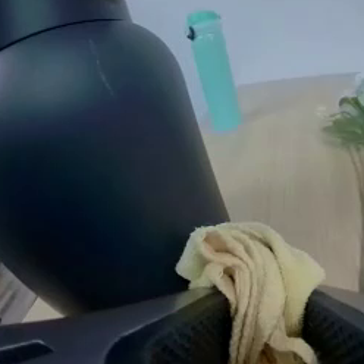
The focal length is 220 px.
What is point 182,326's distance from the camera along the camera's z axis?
0.242 feet

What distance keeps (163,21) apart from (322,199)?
3.435 feet

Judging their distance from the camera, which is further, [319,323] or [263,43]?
[263,43]

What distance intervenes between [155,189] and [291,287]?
0.073m

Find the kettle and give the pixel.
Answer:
[71, 150]

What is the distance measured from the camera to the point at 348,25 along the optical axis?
57.5 centimetres

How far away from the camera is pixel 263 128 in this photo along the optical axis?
39.5 centimetres

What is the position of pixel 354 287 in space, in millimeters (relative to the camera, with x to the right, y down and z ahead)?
(108, 74, 110)

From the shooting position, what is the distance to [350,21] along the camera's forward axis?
0.563 meters

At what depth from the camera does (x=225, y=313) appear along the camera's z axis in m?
0.094

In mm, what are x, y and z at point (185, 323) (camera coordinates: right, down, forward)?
(-2, 50, 75)

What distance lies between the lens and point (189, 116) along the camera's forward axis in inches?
4.33

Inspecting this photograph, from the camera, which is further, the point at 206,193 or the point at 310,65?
the point at 310,65

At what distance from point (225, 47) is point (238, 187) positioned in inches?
11.22

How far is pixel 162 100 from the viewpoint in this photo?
0.094 m

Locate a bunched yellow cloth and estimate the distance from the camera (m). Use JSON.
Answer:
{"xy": [253, 304], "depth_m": 0.089}

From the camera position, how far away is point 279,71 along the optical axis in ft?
2.651

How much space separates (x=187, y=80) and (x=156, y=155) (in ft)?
3.379

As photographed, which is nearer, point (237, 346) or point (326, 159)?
point (237, 346)
